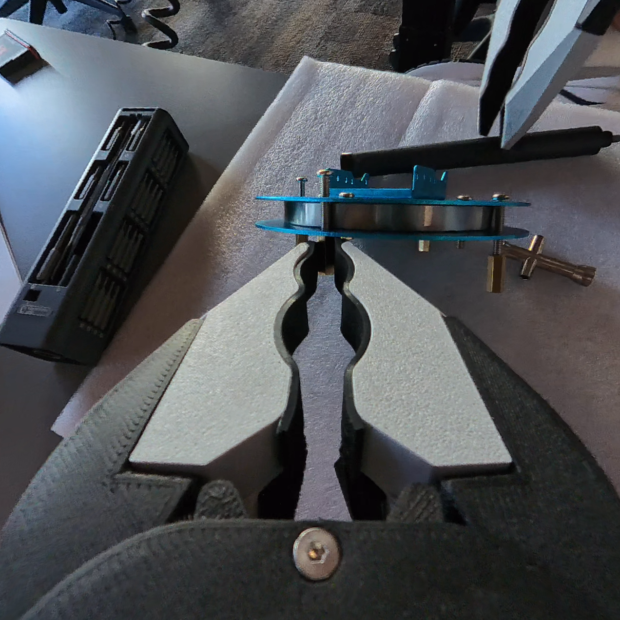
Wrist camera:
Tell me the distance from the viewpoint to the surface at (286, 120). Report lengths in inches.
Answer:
Around 11.1 in.
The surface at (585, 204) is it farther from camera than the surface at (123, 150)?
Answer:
No.
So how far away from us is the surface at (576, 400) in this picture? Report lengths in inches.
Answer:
Around 7.1 in.
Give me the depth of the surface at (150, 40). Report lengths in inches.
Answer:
Around 60.7 in.
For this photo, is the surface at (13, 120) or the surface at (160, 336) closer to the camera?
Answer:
The surface at (160, 336).
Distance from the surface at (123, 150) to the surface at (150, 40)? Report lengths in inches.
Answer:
Around 67.5 in.
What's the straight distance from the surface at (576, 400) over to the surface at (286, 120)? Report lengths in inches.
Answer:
Around 10.0 in.
